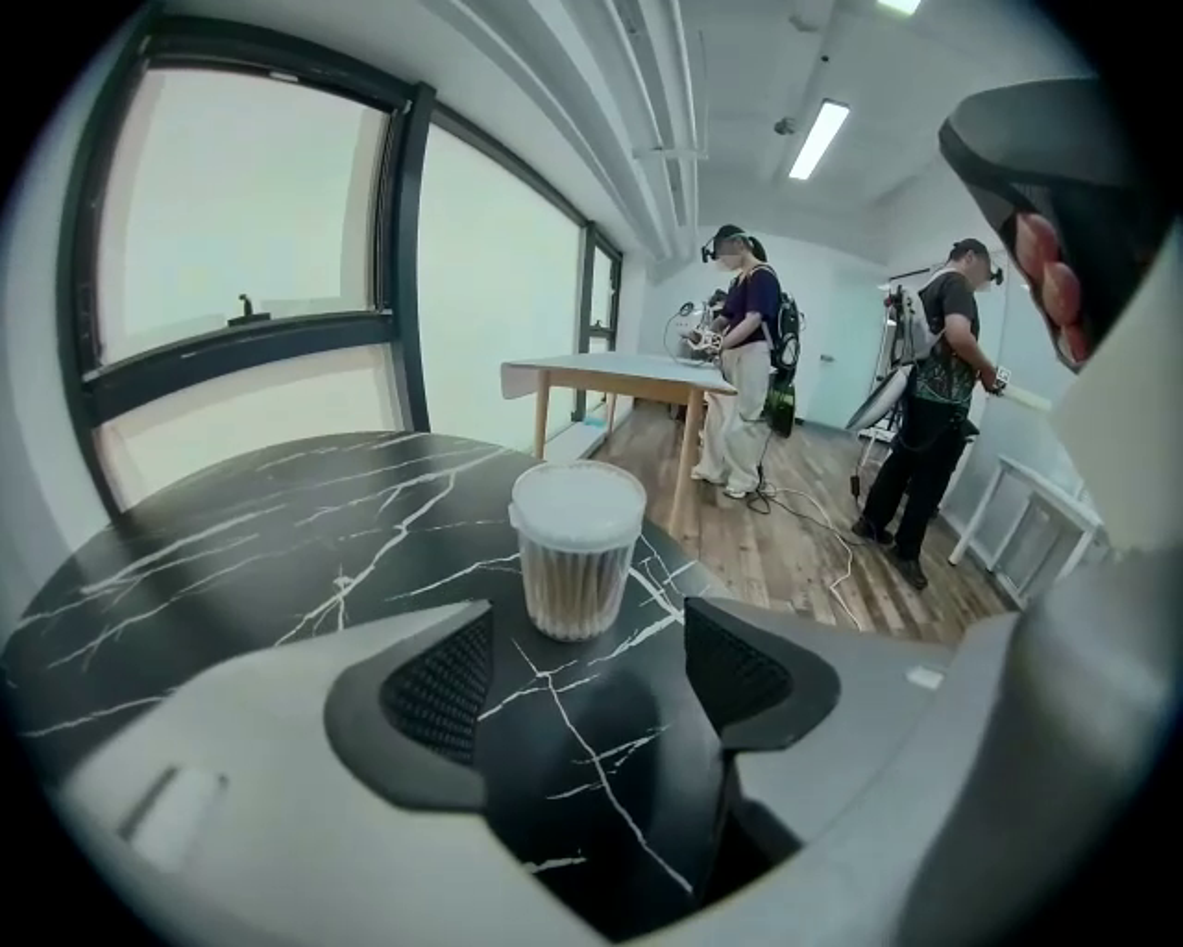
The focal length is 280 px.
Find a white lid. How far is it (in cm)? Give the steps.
Pixel: (585, 504)
Endpoints: (511, 506), (644, 506)
Span in pixels = 644 - 511 = 133 px
Actual span: about 5.2 cm
Depth = focal length * actual span / span in pixels = 280 * 5.2 / 133 = 10.9 cm
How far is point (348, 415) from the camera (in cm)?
71.6
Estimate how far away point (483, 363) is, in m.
1.283
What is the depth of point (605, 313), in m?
2.792
